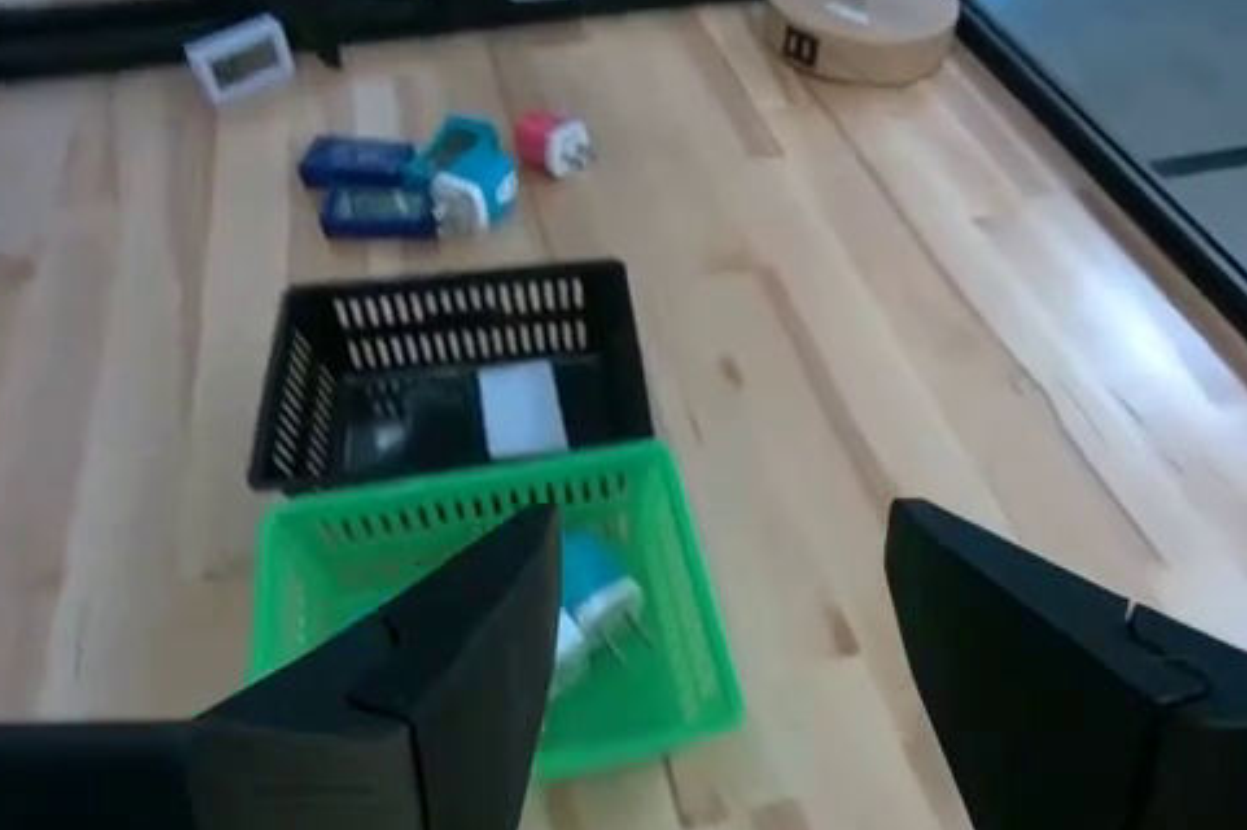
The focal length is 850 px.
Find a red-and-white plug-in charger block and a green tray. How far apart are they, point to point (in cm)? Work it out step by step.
Red-and-white plug-in charger block: pixel (550, 138), depth ≈ 50.2 cm
Green tray: pixel (353, 540), depth ≈ 32.2 cm
Offset across the image ≈ 21.6 cm
Depth offset = 50.2 − 32.2 = 18.0 cm
Distance = √(offset across the image² + depth offset²) = √(21.6² + 18.0²) = 28.1 cm
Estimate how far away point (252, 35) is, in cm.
56.2
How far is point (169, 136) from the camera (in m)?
0.541
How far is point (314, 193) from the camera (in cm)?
50.9
